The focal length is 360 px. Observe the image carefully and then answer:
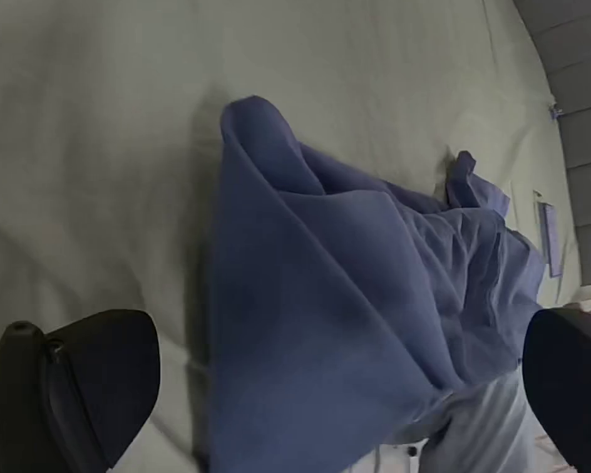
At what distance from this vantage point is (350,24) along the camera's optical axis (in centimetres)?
21.2

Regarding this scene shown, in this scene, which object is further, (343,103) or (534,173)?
(534,173)

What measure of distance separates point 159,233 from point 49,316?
0.049m

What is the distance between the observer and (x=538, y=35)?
818mm

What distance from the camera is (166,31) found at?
125 mm

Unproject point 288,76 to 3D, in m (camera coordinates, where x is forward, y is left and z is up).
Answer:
(0.170, 0.005, 0.082)

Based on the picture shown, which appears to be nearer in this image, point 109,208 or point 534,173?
point 109,208

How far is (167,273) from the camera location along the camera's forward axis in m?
0.125

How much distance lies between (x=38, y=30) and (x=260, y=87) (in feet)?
0.335

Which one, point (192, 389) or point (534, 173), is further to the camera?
point (534, 173)

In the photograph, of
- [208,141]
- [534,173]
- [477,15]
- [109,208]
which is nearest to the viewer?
[109,208]

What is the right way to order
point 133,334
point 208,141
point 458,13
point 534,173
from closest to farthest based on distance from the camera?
point 133,334 → point 208,141 → point 458,13 → point 534,173

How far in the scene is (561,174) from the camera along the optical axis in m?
0.744

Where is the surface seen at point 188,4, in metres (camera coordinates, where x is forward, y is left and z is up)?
(0.131, 0.052, 0.099)

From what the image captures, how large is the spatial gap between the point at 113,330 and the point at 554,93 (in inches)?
45.24

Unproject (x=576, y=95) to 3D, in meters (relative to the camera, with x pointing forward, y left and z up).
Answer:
(0.742, -0.806, 0.360)

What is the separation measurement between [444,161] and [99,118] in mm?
273

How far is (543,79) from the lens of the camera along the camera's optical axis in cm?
76.4

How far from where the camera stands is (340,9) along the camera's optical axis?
0.206 metres

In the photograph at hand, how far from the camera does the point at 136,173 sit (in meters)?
0.119

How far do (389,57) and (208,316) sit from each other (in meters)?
0.226

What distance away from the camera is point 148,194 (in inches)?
4.78

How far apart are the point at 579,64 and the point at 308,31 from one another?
41.46 inches
